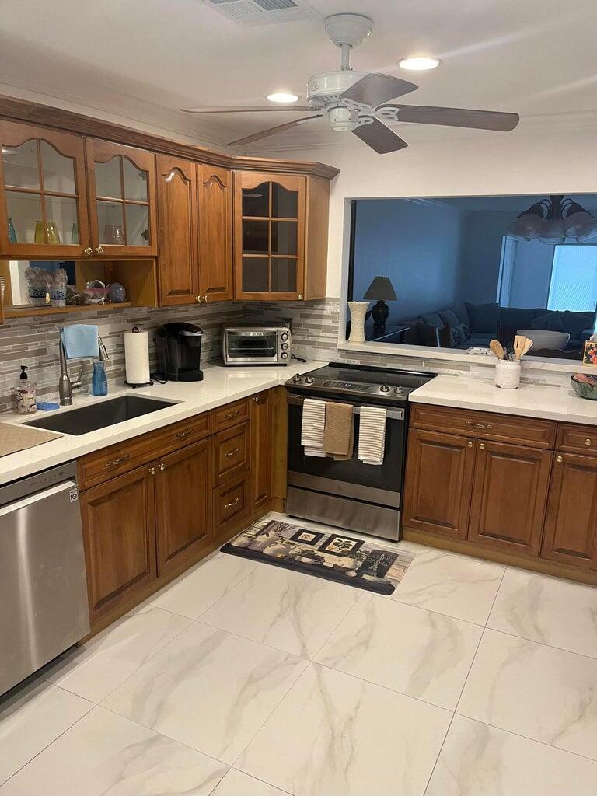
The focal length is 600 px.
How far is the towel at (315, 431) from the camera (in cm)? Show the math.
Edge pixels: (313, 399), (313, 456)
Physical span ≈ 33.4 cm
Span in the image = 456 - 399 = 57 px
Depth = focal length * physical span / span in the image = 600 * 33.4 / 57 = 351.6 cm
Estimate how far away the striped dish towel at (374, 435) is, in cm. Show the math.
Edge pixels: (373, 407), (370, 465)
Physical span ≈ 32.6 cm
Span in the image = sqrt((373 - 370)^2 + (465 - 407)^2) = 58 px
Depth = focal length * physical span / span in the image = 600 * 32.6 / 58 = 337.2 cm
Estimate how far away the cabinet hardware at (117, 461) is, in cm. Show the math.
Edge pixels: (108, 464), (128, 457)
Physical span ≈ 9.1 cm
Span in the image = sqrt((128 - 108)^2 + (464 - 457)^2) = 21 px
Depth = focal length * physical span / span in the image = 600 * 9.1 / 21 = 260.0 cm
